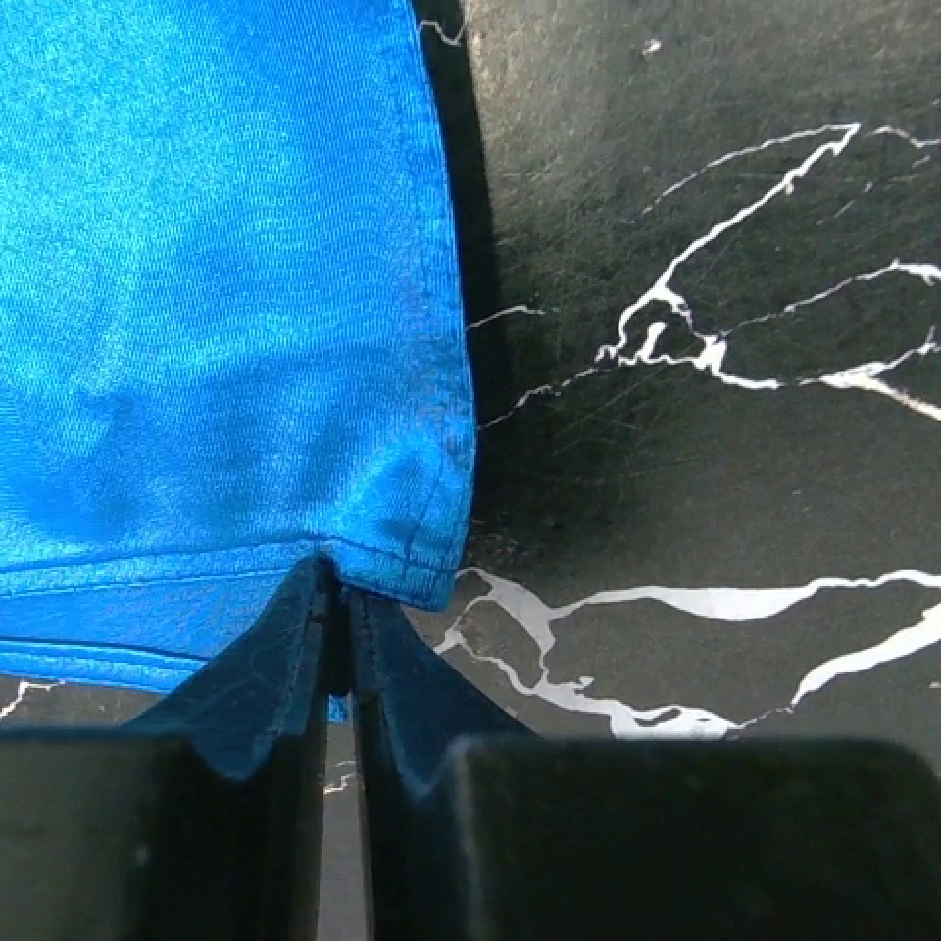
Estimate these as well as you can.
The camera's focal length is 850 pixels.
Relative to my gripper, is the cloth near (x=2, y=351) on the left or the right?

Left, I think.

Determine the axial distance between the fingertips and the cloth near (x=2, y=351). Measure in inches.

About 1.1 inches along the axis.

